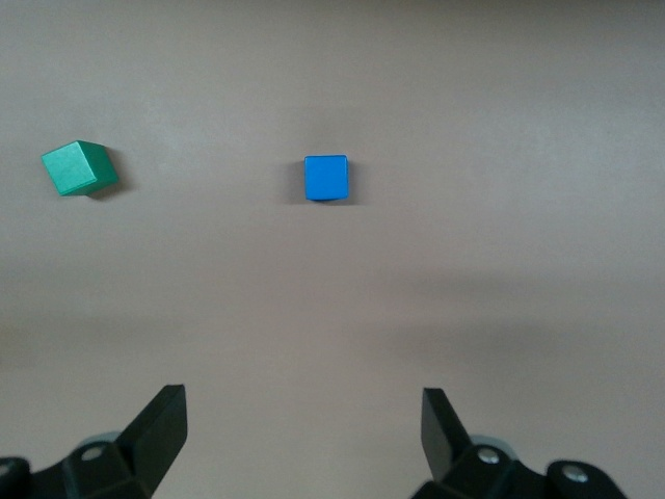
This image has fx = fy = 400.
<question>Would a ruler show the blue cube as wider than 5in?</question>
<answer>No</answer>
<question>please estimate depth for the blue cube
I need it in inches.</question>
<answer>18.3in</answer>
